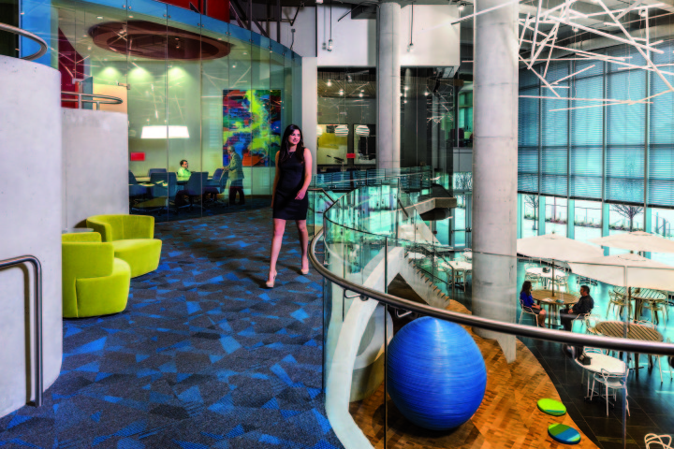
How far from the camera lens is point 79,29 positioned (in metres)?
10.6

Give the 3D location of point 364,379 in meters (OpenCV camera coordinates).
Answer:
(0.16, 0.90, 3.02)

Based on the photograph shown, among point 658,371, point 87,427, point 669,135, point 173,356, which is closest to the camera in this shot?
point 658,371

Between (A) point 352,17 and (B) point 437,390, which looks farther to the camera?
(A) point 352,17

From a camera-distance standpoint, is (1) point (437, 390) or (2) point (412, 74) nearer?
(1) point (437, 390)

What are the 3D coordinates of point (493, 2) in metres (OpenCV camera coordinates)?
(2.41, -3.42, 7.99)

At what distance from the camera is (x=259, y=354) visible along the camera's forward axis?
424 centimetres

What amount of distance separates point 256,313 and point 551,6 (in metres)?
18.5

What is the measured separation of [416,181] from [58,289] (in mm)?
11767

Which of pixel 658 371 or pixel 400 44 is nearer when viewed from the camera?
pixel 658 371

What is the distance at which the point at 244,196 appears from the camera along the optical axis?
15.1 metres

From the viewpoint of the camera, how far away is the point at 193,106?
42.9 ft

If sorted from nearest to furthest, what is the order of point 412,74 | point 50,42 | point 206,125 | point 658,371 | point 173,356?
point 658,371, point 173,356, point 50,42, point 206,125, point 412,74

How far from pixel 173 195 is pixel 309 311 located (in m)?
8.30

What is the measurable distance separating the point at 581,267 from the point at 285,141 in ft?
11.6

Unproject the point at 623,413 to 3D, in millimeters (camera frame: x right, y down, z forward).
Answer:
(1117, 738, 2021)

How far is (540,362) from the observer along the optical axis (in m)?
2.88

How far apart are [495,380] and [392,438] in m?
0.64

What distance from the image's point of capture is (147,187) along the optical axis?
1209 centimetres

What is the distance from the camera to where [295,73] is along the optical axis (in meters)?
18.7

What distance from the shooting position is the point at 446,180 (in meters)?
23.8

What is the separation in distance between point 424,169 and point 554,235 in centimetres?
796

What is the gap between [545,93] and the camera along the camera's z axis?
23547 millimetres
